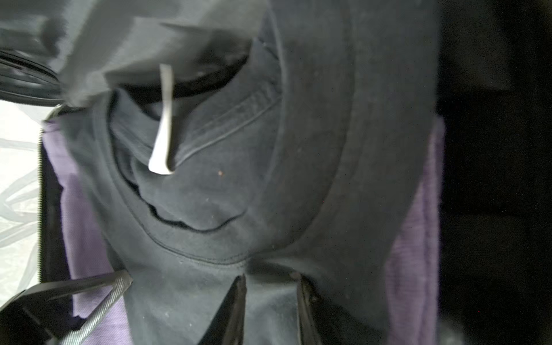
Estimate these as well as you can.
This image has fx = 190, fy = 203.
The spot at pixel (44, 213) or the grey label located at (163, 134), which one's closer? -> grey label located at (163, 134)
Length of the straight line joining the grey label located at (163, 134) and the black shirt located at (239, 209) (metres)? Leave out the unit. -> 0.06
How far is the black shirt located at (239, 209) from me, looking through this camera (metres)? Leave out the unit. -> 0.09
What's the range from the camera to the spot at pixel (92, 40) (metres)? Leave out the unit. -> 0.13
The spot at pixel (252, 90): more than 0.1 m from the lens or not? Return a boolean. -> False
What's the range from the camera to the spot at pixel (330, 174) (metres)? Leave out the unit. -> 0.07
